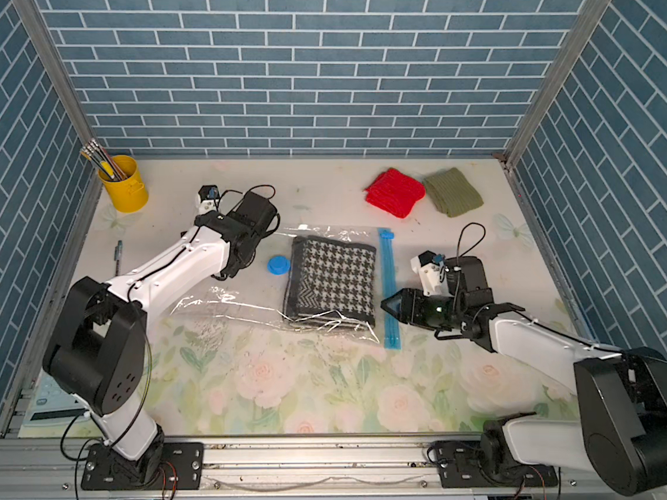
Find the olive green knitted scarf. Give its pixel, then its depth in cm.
(450, 190), 110.1 cm
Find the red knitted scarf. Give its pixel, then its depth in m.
(395, 192), 1.101 m
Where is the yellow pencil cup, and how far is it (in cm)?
(129, 195), 107.0 cm
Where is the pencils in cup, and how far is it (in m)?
(94, 151), 1.018 m
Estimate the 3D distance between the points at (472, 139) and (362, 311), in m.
0.638
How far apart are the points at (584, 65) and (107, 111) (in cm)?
115.7
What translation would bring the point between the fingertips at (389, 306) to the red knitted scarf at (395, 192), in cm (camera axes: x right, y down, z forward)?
6.1, -23.9, 19.4
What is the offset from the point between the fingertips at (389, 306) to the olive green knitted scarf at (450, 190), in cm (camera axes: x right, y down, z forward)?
20.0, -24.5, 19.4
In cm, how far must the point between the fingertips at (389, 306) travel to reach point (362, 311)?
6.1
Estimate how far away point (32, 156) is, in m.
0.950
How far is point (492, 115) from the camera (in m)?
1.163
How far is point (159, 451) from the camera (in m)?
0.667
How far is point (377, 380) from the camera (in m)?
0.852
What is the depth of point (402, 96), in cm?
111.3
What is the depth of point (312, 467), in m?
0.762
